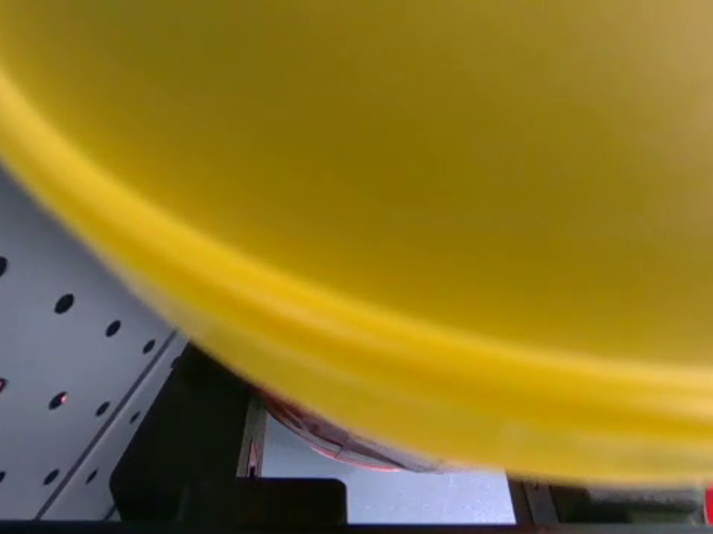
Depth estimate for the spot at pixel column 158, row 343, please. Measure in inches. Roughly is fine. 7
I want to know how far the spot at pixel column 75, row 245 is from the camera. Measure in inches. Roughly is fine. 4
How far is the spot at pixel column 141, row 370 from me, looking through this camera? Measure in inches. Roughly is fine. 7
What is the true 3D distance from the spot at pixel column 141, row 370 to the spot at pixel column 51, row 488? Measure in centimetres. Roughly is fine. 5
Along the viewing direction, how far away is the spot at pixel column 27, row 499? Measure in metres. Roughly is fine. 0.15
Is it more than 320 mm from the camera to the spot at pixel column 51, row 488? No.
